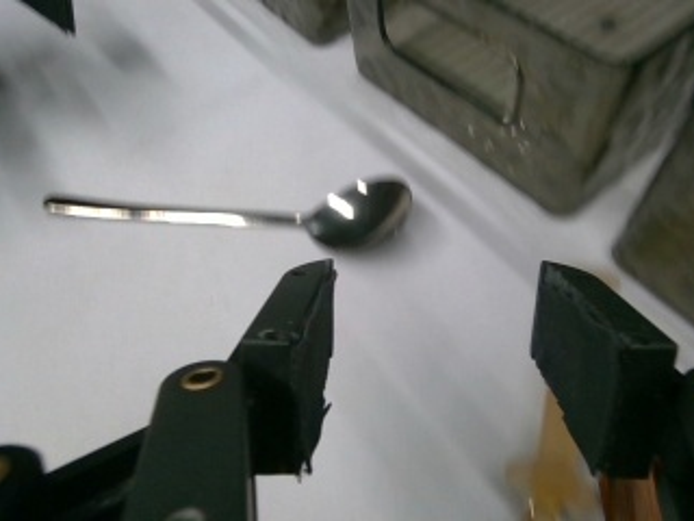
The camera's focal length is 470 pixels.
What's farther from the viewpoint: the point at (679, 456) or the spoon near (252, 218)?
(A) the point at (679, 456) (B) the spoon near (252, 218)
B
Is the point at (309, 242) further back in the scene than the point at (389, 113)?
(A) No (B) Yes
A
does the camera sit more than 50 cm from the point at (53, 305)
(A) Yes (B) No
B
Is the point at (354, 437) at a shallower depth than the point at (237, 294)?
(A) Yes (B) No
A
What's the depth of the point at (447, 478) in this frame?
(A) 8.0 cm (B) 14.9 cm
B
